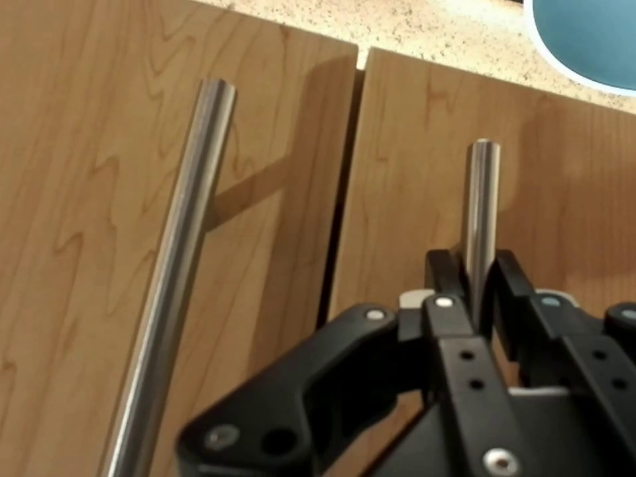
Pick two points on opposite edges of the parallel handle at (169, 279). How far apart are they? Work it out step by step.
True span: about 1.1 cm
Edge pixels: (153, 276), (190, 285)
Span in pixels = sqrt((190 - 153)^2 + (285 - 276)^2) = 38 px
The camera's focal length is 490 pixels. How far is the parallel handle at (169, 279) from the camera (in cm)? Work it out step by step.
Depth = focal length * true span / span in pixels = 490 * 1.1 / 38 = 14.2 cm
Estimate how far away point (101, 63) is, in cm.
18.1
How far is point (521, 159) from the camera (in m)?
0.213
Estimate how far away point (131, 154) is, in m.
0.175
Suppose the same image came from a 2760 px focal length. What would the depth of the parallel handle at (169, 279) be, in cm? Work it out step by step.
Depth = focal length * true span / span in pixels = 2760 * 1.1 / 38 = 79.9 cm
